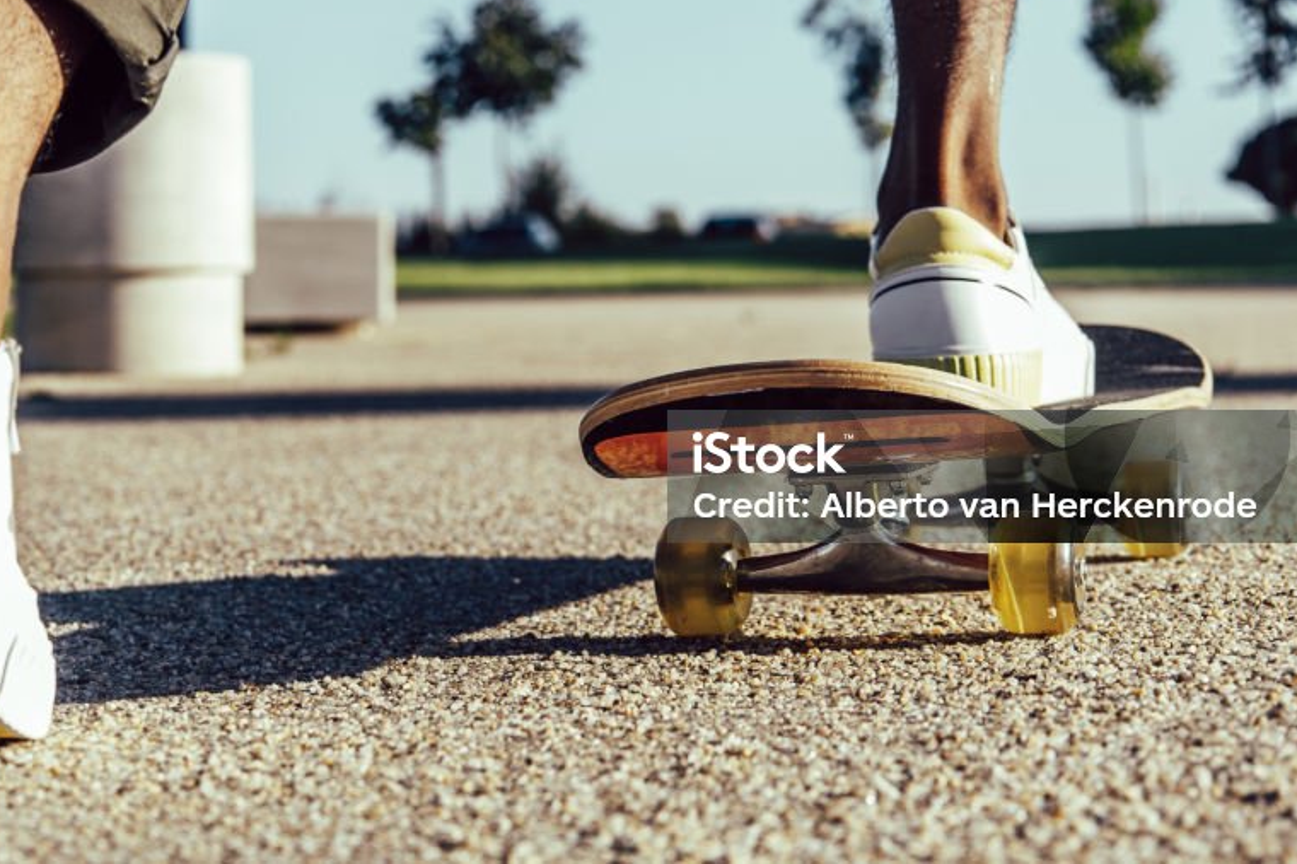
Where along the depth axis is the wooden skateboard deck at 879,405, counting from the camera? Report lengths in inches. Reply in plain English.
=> The wooden skateboard deck at 879,405 is at a depth of 50.0 inches.
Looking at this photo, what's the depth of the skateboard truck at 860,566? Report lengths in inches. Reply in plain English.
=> The camera sees the skateboard truck at 860,566 at a depth of 53.9 inches.
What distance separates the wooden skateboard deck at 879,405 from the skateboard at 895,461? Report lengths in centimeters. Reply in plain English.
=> Straight-line distance, the wooden skateboard deck at 879,405 to the skateboard at 895,461: 6.0 centimeters.
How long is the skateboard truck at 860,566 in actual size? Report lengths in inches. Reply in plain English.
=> The maximum extent of the skateboard truck at 860,566 is roughly 8.4 inches.
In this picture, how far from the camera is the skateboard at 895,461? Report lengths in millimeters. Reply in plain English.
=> From the viewpoint of this photo, the skateboard at 895,461 is 1319 millimeters away.
